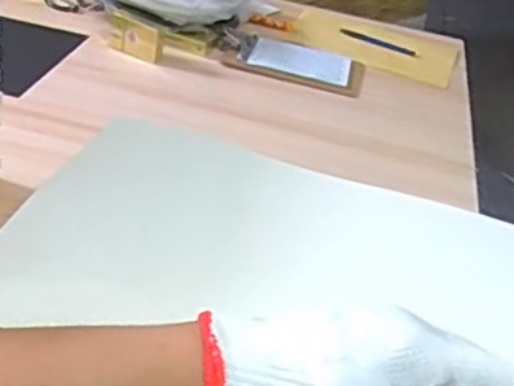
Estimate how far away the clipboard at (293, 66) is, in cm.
116.6
